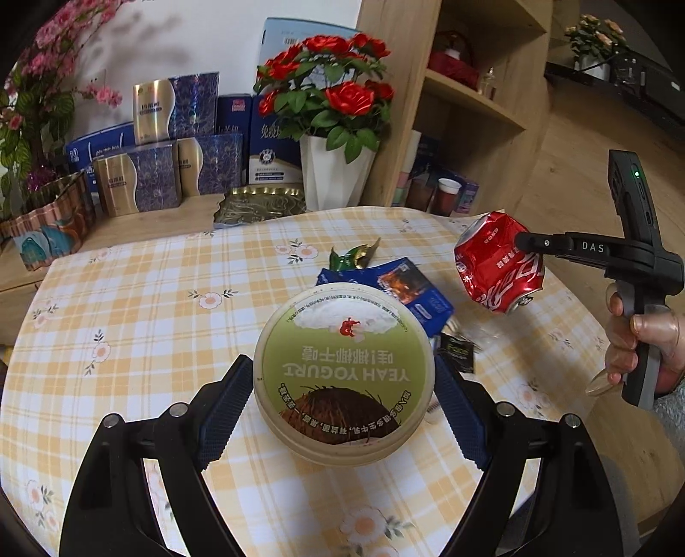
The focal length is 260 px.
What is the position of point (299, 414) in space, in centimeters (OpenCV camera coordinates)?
(-1.6, 5.0, 9.4)

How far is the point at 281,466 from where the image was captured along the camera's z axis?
0.185 m

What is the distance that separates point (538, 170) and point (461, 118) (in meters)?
0.329

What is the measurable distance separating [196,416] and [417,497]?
217 millimetres

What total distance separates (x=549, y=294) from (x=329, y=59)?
675 millimetres

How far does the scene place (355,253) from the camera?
390 mm

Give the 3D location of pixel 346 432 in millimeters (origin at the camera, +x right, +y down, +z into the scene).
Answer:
(2, 58, 91)

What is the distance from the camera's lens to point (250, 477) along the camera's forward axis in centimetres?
17.1

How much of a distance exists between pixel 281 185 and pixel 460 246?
57.3 centimetres

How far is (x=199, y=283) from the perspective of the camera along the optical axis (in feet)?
1.084

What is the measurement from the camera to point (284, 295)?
34.4 centimetres

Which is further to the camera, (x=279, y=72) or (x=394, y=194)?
(x=394, y=194)

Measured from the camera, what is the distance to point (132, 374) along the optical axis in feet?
0.682

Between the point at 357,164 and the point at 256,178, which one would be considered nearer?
the point at 357,164

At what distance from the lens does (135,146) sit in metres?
0.419

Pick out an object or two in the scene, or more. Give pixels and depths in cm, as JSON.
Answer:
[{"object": "small black sachet", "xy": [458, 353], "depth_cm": 29.0}, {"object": "green printed foil lid", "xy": [345, 370], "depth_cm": 10.6}, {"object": "gold ridged tray", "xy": [261, 205], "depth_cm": 58.9}, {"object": "can", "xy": [498, 268], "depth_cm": 23.4}, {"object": "blue flattened cardboard box", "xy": [411, 291], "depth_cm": 35.4}, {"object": "crinkled green-gold foil wrapper", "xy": [352, 256], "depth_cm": 38.9}]

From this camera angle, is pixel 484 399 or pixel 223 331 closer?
pixel 484 399

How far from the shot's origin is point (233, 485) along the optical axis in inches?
6.34
